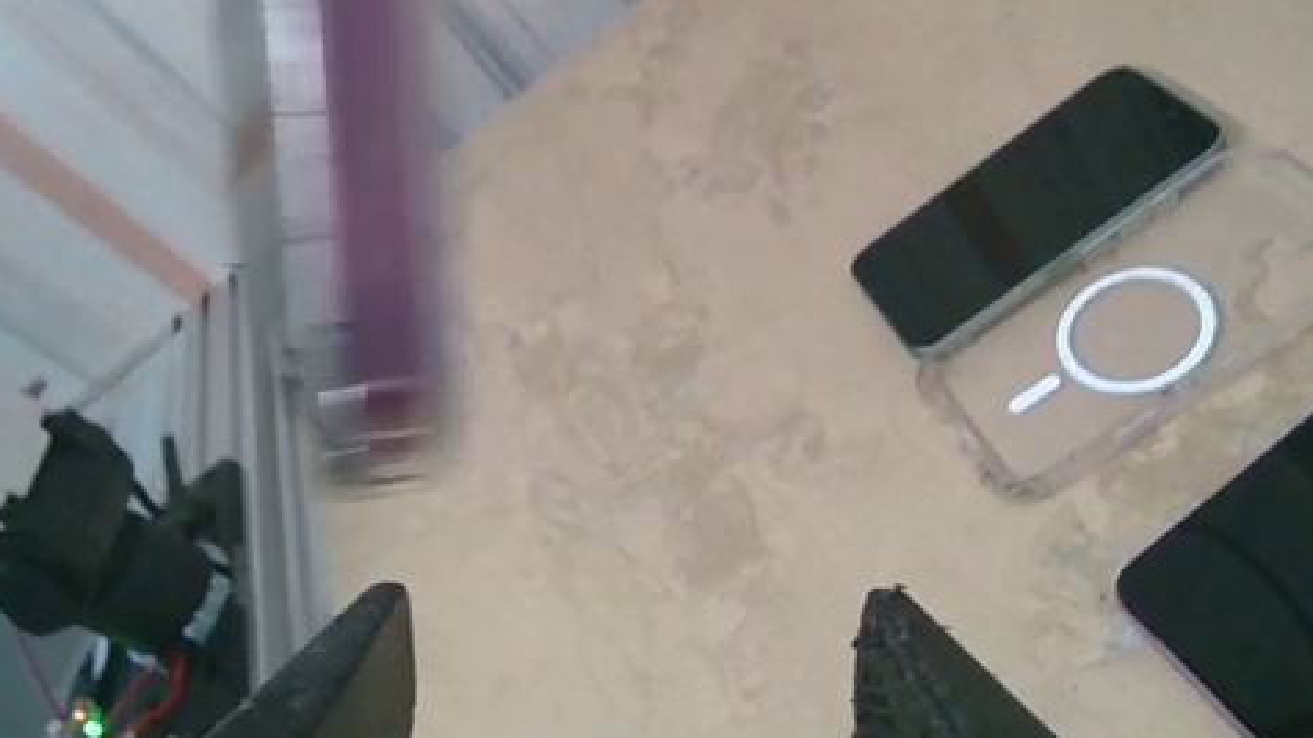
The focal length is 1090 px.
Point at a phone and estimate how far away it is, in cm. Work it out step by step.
Location: (1123, 142)
Endpoints: (882, 313), (1182, 100)
Size in the image = √((1182 − 882)² + (313 − 100)²) = 368 px
Physical size ≈ 14.6 cm
Distance from the camera = focal length × physical size ÷ size in the image = 1090 × 14.6 ÷ 368 = 43.2 cm
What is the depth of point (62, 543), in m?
0.51
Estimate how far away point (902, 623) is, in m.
0.09
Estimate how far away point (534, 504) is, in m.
0.51
